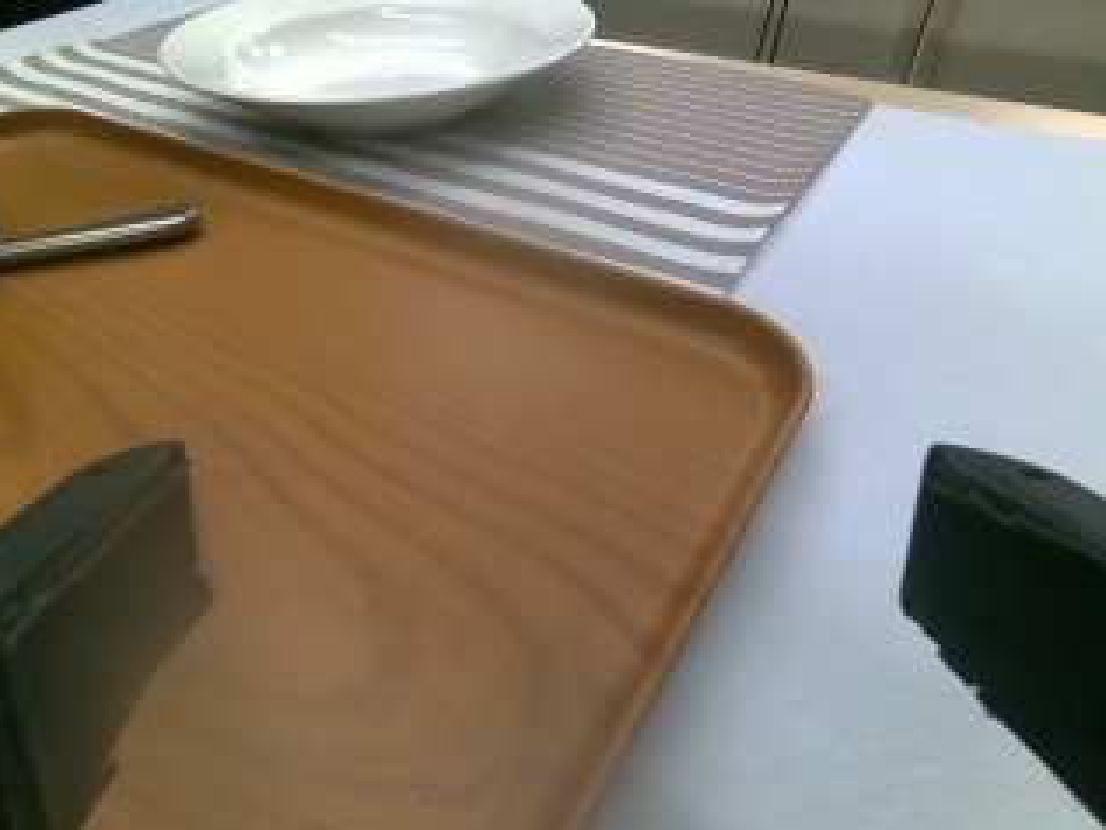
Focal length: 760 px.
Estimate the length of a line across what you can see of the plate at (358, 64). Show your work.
True span ~ 17.4 cm
Edge pixels: (162, 66), (547, 66)
Span in pixels = 547 - 162 = 385 px
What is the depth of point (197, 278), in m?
0.258
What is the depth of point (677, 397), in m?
0.206
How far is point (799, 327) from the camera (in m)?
0.236
